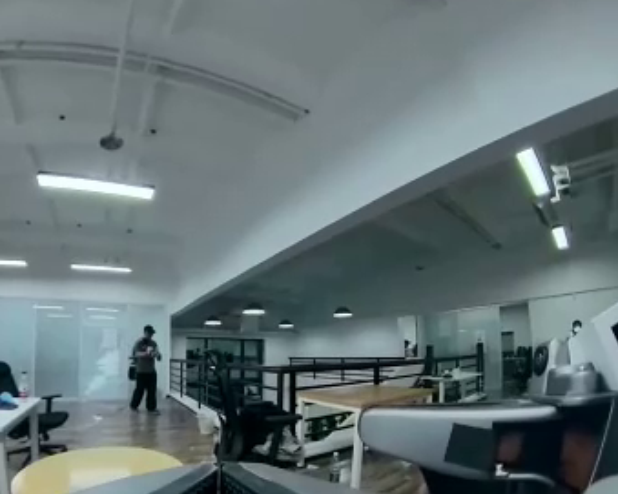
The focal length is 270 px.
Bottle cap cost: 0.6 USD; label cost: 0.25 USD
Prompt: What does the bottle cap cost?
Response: 0.6 USD

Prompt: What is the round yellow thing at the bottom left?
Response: A round tabletop

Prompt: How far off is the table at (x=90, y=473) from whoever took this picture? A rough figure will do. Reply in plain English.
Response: The camera is 0.5 m from the table at (x=90, y=473).

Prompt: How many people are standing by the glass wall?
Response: One

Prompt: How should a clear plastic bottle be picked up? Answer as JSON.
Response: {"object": "plastic bottle", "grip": "around the middle", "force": "gentle", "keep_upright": true}

